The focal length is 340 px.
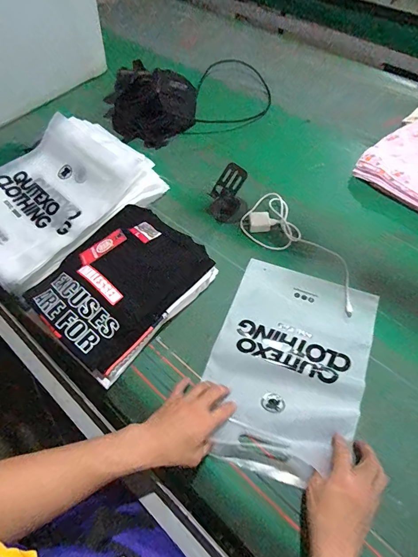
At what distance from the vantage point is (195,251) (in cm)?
63.1

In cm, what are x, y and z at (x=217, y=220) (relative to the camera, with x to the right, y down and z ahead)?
(1.9, -12.7, 74.4)

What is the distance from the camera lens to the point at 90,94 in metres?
1.12

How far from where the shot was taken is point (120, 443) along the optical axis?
41.7cm

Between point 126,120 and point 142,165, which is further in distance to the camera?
point 126,120

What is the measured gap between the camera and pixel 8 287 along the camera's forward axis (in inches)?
25.30

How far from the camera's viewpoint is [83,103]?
3.738 ft

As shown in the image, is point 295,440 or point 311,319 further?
point 311,319

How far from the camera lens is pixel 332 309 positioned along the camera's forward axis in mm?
629

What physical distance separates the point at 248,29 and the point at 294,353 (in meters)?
1.45

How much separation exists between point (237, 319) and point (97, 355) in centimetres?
24.9

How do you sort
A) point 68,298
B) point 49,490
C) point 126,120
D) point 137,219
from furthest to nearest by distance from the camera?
point 126,120
point 137,219
point 68,298
point 49,490

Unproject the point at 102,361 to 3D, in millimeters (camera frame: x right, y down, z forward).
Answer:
(-173, 136, 555)

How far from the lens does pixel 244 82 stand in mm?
1047

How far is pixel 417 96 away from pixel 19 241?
45.26 inches

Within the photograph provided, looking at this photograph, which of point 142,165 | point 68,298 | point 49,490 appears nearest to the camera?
point 49,490

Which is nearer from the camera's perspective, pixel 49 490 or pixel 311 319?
pixel 49 490

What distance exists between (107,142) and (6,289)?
0.37m

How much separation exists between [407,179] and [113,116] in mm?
772

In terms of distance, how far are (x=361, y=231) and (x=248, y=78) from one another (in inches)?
24.52

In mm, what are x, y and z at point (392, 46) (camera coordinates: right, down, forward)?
(700, -887, 1299)

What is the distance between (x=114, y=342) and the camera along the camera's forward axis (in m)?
0.56

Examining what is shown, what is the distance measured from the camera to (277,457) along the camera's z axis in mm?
497
